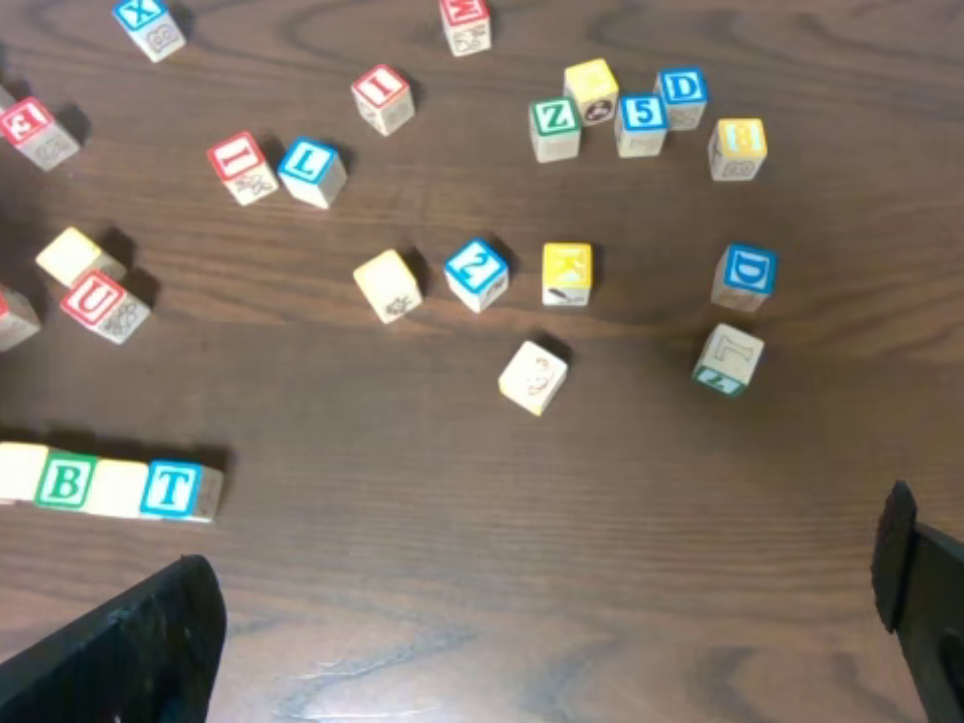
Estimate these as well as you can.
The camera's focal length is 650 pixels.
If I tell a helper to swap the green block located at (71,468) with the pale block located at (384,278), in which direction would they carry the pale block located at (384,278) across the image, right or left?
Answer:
Left.
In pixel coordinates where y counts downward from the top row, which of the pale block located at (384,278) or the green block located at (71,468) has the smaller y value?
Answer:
The pale block.
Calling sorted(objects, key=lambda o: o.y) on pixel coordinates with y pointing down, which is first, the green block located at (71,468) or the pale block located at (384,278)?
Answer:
The pale block.
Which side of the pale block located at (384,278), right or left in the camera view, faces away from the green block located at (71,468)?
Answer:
Right.
